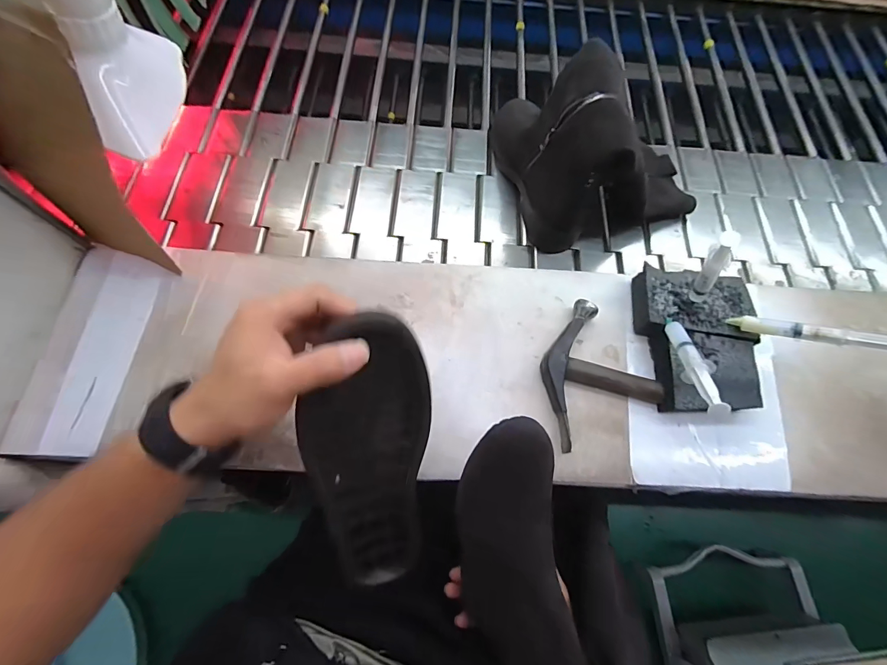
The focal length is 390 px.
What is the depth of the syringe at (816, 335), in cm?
38.5
